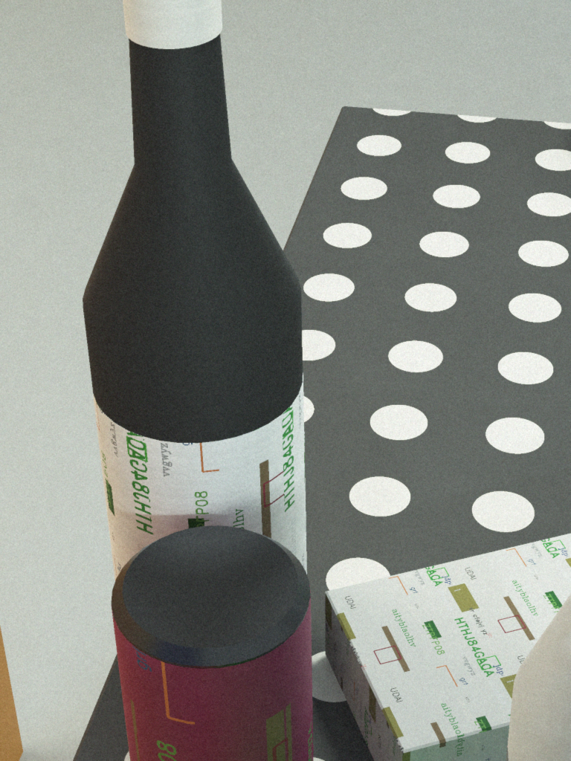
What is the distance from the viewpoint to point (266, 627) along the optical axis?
0.496 metres

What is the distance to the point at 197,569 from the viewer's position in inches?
20.40

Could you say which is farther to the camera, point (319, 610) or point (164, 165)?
point (319, 610)

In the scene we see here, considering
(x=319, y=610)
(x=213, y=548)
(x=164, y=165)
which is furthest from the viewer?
(x=319, y=610)

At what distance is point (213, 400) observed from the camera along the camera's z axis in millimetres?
520

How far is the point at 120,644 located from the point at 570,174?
0.574 meters

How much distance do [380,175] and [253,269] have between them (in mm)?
491

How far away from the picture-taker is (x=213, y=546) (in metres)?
0.527

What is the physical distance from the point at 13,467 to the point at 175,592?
1.479 metres

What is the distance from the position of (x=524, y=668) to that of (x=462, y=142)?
624 millimetres

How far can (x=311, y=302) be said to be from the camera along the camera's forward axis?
2.858 feet

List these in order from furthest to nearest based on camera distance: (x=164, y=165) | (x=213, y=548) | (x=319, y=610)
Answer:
(x=319, y=610) → (x=213, y=548) → (x=164, y=165)

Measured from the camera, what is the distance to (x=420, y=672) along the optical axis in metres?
0.594

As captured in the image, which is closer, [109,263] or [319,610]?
[109,263]

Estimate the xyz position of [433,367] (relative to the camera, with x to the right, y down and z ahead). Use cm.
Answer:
(7.8, -0.7, 81.9)

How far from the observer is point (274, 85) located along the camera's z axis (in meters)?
2.826

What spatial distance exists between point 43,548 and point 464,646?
1283 millimetres

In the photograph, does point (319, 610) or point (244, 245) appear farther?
point (319, 610)

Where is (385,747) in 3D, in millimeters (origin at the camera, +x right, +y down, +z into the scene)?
(38, 138, 585)

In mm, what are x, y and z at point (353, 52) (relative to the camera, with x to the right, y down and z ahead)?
(129, -620, 2935)

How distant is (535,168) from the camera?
991mm

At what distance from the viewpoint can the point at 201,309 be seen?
506 mm

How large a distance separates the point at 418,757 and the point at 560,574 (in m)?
0.110
